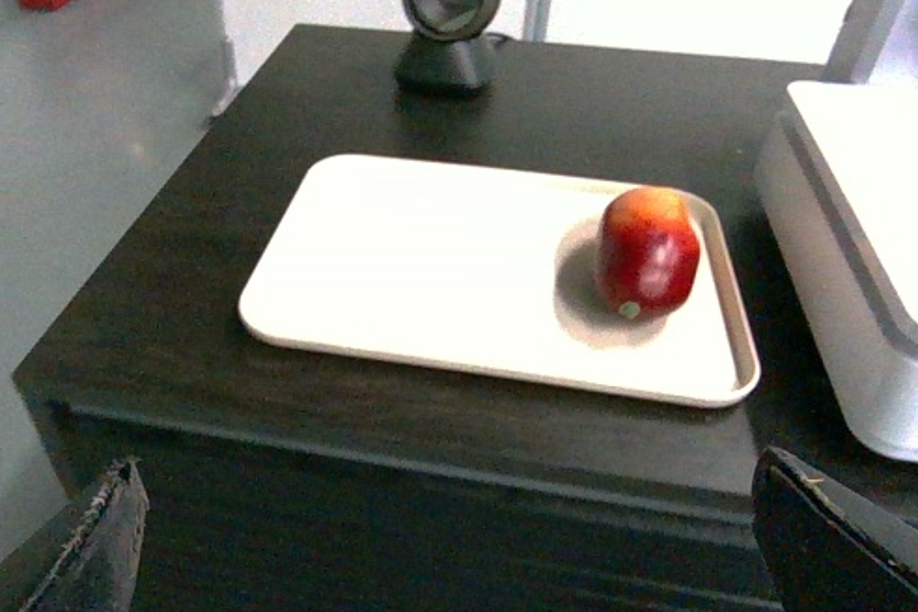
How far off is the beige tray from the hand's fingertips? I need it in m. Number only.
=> 0.420
